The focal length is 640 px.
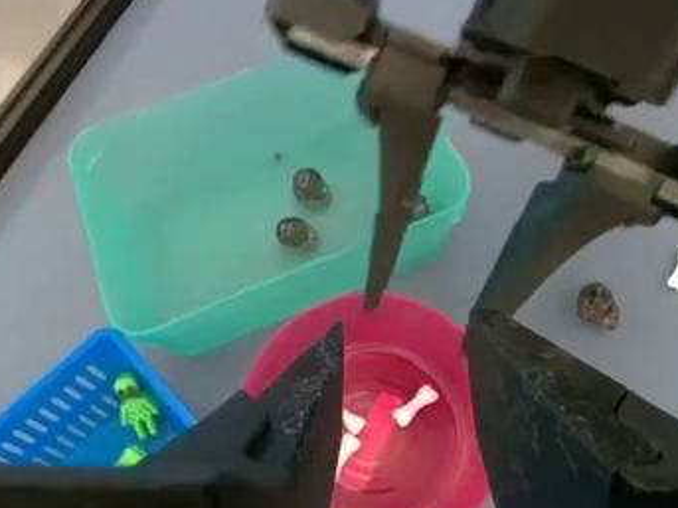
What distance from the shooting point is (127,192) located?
1.267 feet

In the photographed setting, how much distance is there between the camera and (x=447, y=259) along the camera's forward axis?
1.198 feet

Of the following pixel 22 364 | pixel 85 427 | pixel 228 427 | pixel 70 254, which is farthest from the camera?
pixel 70 254

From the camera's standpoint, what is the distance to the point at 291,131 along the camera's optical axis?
40.0 centimetres

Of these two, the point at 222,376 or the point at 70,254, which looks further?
the point at 70,254

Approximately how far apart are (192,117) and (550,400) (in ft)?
1.04

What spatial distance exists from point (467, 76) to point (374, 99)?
32mm

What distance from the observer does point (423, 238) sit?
326 mm

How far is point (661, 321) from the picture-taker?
34.2 cm

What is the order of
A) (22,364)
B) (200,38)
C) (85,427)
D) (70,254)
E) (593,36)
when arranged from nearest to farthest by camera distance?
(593,36), (85,427), (22,364), (70,254), (200,38)

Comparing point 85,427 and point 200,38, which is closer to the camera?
point 85,427

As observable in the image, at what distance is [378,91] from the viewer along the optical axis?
7.99 inches

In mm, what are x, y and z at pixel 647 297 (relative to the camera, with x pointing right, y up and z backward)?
(166, -23, -347)

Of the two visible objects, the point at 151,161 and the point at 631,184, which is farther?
the point at 151,161

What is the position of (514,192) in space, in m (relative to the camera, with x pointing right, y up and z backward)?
(0.104, 0.037, -0.380)

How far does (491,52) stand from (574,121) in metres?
0.04

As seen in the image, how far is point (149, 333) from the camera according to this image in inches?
11.36

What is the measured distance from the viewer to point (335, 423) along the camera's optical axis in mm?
79

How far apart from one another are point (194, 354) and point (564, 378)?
295mm

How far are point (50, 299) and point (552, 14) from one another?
316 millimetres

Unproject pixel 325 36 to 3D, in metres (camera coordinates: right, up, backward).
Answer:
(-0.004, 0.068, -0.199)

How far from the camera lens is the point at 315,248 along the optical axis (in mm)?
373

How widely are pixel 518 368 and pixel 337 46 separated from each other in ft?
0.48
